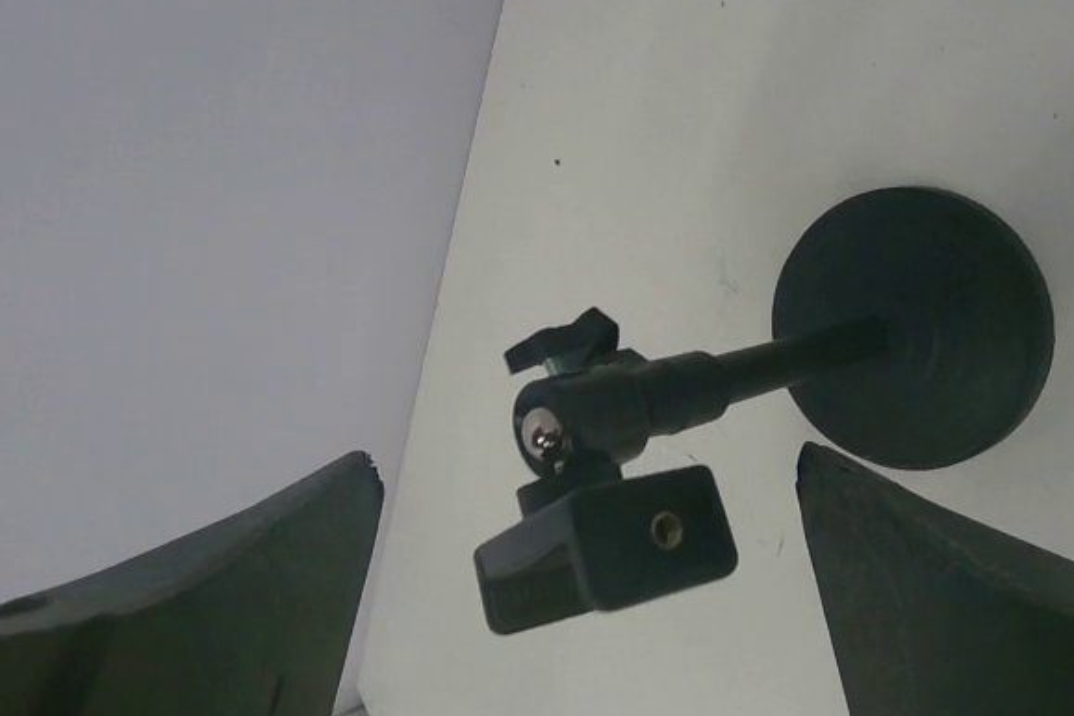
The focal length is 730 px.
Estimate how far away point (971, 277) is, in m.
0.250
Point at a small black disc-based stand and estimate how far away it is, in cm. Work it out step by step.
Location: (924, 262)
Endpoints: (913, 188), (913, 468)
Apparent size = 468 - 188 = 280 px
True size ≈ 10.8 cm
Distance from the camera = focal length * true size / apparent size = 730 * 10.8 / 280 = 28.2 cm
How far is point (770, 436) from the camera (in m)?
0.351
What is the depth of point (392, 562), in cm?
82.3
